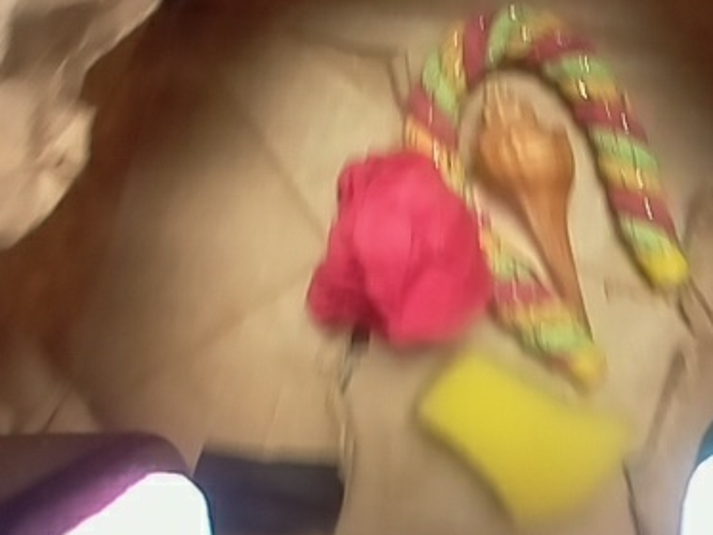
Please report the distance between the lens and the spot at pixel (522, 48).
19.6 centimeters
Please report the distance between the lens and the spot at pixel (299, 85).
21.3 centimeters
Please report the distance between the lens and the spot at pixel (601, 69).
19.3 centimeters
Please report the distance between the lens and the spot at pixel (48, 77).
12.9 centimeters
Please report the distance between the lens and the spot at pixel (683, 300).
19.6 centimeters
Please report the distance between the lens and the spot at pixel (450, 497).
19.9 centimeters
